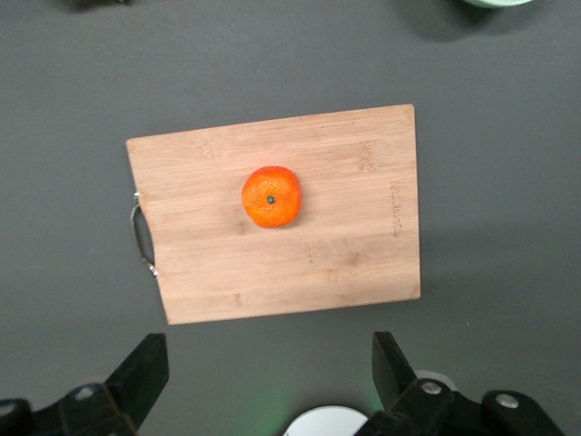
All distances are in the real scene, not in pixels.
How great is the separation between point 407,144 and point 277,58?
17.7 cm

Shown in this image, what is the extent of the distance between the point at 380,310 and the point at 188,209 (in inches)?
11.04

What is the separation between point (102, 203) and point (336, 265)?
301 millimetres

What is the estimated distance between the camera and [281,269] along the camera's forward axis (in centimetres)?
44.2

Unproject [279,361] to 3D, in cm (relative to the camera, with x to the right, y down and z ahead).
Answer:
(-1.9, 19.4, 48.7)

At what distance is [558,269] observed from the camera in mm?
455

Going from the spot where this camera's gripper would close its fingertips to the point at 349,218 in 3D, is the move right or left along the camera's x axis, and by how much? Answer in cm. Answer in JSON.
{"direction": "right", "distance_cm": 7.9}

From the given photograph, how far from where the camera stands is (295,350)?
1.584 ft

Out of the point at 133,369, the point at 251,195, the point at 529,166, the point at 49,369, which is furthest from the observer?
the point at 49,369

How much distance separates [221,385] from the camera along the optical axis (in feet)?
1.629

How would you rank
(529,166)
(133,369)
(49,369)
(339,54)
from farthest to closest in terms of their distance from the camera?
1. (49,369)
2. (529,166)
3. (339,54)
4. (133,369)

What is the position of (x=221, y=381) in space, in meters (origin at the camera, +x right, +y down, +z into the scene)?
(-0.102, 0.226, 0.495)

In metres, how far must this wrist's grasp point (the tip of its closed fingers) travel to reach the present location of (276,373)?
0.361

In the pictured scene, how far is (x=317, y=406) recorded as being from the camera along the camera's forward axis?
0.505 m

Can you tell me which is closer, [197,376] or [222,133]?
[222,133]

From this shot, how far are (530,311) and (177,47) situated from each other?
554mm

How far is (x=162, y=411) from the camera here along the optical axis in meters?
0.507

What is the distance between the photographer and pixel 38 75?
398 mm

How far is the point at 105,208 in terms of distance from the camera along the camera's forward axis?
435mm

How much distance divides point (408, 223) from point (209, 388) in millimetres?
357

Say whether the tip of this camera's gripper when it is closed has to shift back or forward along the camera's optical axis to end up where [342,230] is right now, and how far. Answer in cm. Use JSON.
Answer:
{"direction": "forward", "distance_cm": 26.5}

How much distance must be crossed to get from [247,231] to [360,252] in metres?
0.142

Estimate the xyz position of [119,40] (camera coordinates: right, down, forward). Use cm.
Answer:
(-19.4, -20.3, 38.9)

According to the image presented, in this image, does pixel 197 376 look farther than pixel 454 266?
Yes

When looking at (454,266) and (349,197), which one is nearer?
(349,197)

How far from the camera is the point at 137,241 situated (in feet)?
1.438

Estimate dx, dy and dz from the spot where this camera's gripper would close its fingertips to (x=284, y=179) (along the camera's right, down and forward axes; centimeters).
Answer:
(0.1, -10.6, 20.2)
